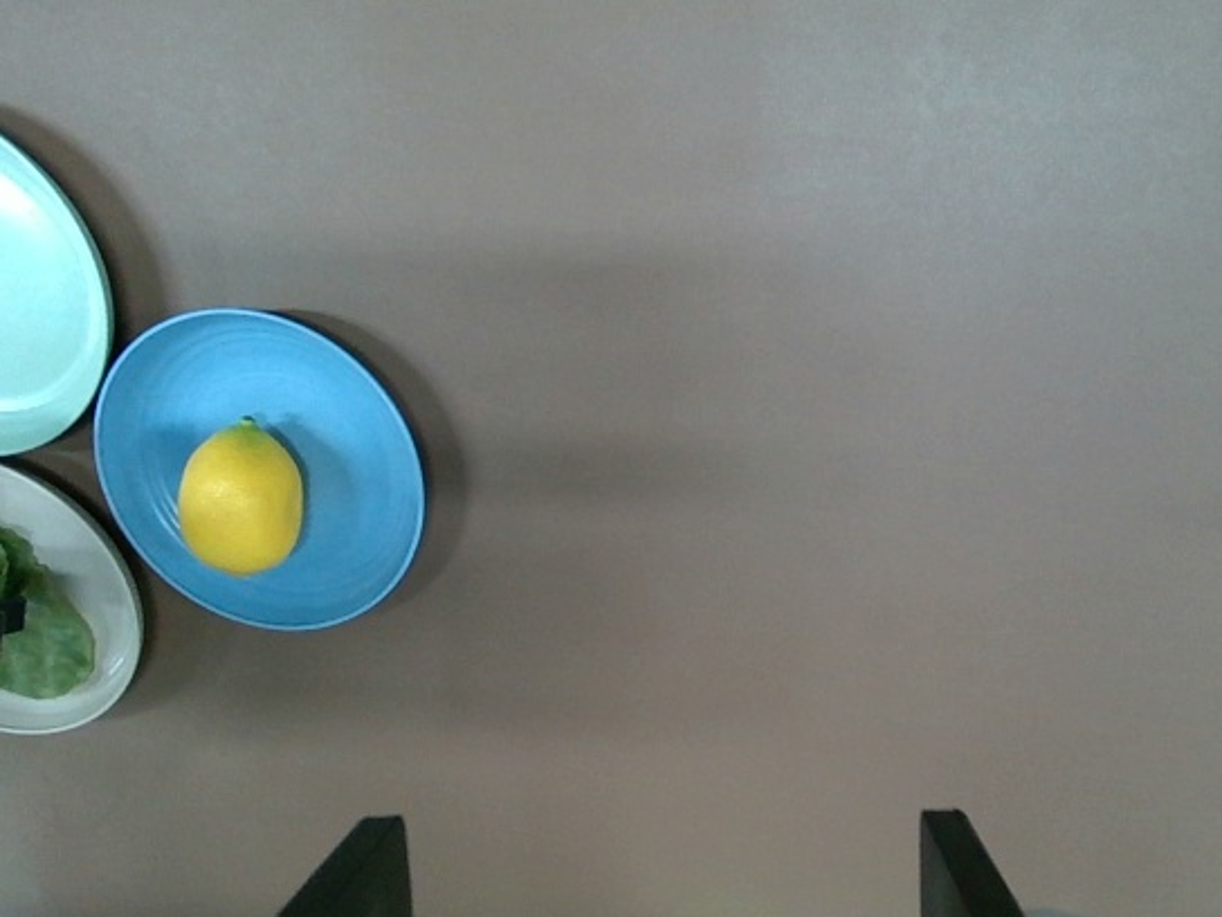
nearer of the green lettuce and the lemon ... The lemon
